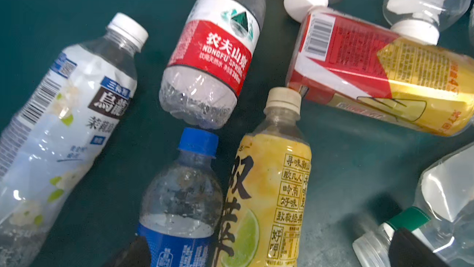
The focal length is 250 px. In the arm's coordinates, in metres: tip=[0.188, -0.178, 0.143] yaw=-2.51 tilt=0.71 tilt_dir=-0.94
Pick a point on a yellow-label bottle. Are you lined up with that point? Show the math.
Yellow-label bottle: pixel (260, 203)
Spot straight below the gripper: (261, 212)
Offset right in the picture: about -0.001 m
Offset up in the picture: about 0.004 m
Picture right, in the arm's axes = (cos(yaw), sin(yaw)) = (cos(-2.51), sin(-2.51)) = (-0.807, -0.590)
Picture up, in the arm's axes = (-sin(yaw), cos(yaw)) = (0.590, -0.807)
Move = offset right * picture right + offset up * picture up = -0.001 * (-0.807, -0.590) + 0.004 * (0.590, -0.807) = (0.003, -0.003) m
Target = tip + move = (0.188, -0.178) + (0.003, -0.003) = (0.191, -0.181) m
Length of the move = sqrt(0.003^2 + (-0.003)^2) = 0.004 m
Lined up (within 0.02 m)? 0.004 < 0.02, so yes
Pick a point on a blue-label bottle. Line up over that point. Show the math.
Blue-label bottle: pixel (176, 223)
Spot straight below the gripper: (261, 212)
Offset right in the picture: about -0.058 m
Offset up in the picture: about -0.007 m
Picture right, in the arm's axes = (cos(yaw), sin(yaw)) = (cos(-2.51), sin(-2.51)) = (-0.807, -0.590)
Picture up, in the arm's axes = (-sin(yaw), cos(yaw)) = (0.590, -0.807)
Move = offset right * picture right + offset up * picture up = -0.058 * (-0.807, -0.590) + (-0.007) * (0.590, -0.807) = (0.043, 0.040) m
Target = tip + move = (0.188, -0.178) + (0.043, 0.040) = (0.231, -0.138) m
Length of the move = sqrt(0.043^2 + 0.040^2) = 0.059 m
Lined up before the move (within 0.02 m)? 0.059 >= 0.02, so no
